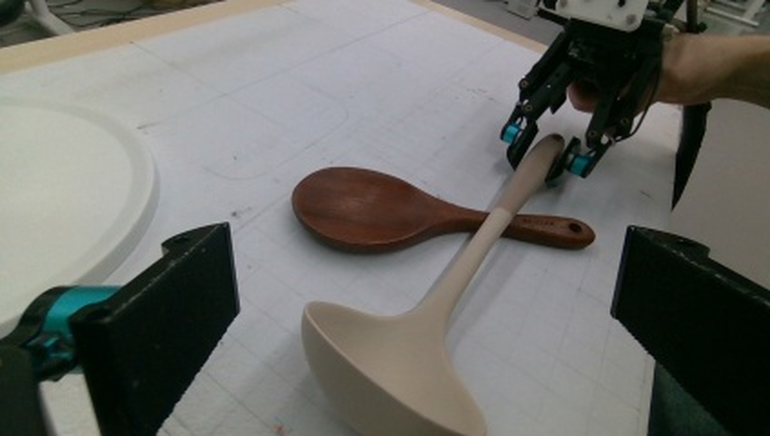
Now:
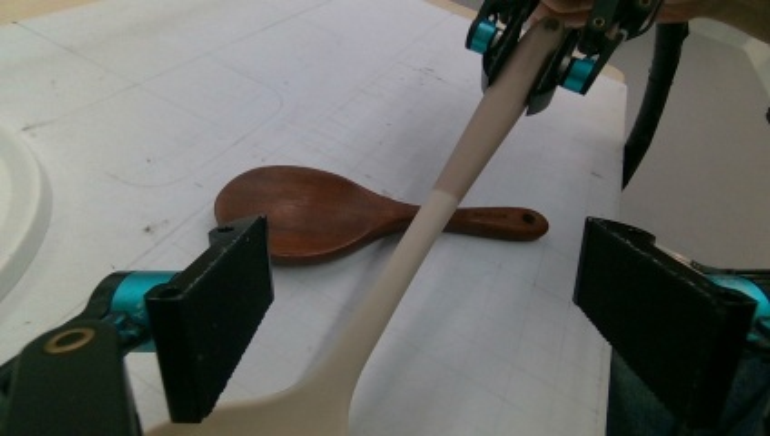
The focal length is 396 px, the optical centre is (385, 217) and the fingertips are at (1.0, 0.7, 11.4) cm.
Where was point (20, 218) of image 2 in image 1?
[138, 199]
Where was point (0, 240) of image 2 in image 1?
[125, 214]
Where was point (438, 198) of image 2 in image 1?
[498, 214]
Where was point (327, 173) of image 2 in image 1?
[389, 176]
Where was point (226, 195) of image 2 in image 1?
[301, 189]
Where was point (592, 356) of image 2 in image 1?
[636, 360]
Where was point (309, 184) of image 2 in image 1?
[372, 184]
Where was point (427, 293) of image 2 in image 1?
[478, 288]
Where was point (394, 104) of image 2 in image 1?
[449, 120]
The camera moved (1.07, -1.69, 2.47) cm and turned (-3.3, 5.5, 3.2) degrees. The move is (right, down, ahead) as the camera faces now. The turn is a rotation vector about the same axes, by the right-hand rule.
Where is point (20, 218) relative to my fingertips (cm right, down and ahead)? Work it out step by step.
Same point in image 1: (138, 199)
Lens distortion: small
With the camera's turn undone = (138, 199) rotated by (3.3, -5.5, -3.2) degrees = (79, 190)
Shift in x = 79 − 20 = 59 px
Pixels from centre = 79 − 385 = -306 px
Depth = (focal length × move right − pixels from centre × move ahead) ÷ shift = (396 × 1.07 − (-306) × 2.47) ÷ 59 = (423.72 − (-755.82)) ÷ 59 = 1179.54 ÷ 59 = 20.0 cm
Right of the camera ≈ -18.6 cm
Down from the camera ≈ 0.1 cm
Offset = (right, down, depth) − fingertips = (-18.6, 0.1, 20.0) − (1.0, 0.7, 11.4) = (-19.6, -0.6, 8.6) cm
Between the fingers? no
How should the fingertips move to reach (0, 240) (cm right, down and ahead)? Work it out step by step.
Same point in image 1: (125, 214)
Lens distortion: small
With the camera's turn undone = (125, 214) rotated by (3.3, -5.5, -3.2) degrees = (66, 207)
Shift in x = 66 − 0 = 66 px
Pixels from centre = 66 − 385 = -319 px
Depth = (focal length × move right − pixels from centre × move ahead) ÷ shift = (396 × 1.07 − (-319) × 2.47) ÷ 66 = (423.72 − (-787.93)) ÷ 66 = 1211.65 ÷ 66 = 18.4 cm
Right of the camera ≈ -18.1 cm
Down from the camera ≈ 1.1 cm
Offset = (right, down, depth) − fingertips = (-18.1, 1.1, 18.4) − (1.0, 0.7, 11.4) = (-19.1, 0.4, 7.0) cm
Between the fingers? no
